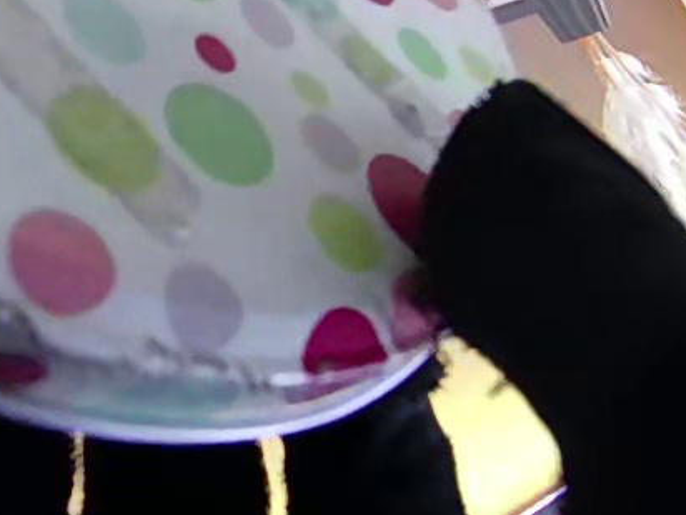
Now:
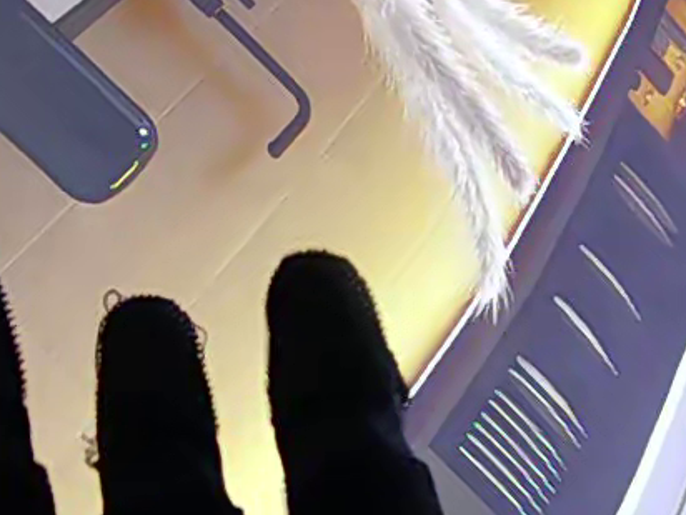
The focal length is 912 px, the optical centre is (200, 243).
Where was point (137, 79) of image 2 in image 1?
hidden
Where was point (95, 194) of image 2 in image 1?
hidden
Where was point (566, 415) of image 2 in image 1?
out of view
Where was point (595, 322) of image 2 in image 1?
out of view
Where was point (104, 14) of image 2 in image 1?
hidden
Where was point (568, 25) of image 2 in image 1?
out of view
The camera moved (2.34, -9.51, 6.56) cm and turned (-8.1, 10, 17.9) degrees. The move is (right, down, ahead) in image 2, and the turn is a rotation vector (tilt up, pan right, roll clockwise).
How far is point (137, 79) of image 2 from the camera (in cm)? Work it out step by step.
Match in image 1: hidden, so can't triangulate
Depth by eye: about 62.2 cm
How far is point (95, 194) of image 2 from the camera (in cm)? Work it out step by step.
Match in image 1: hidden, so can't triangulate
Depth by eye: about 58.1 cm
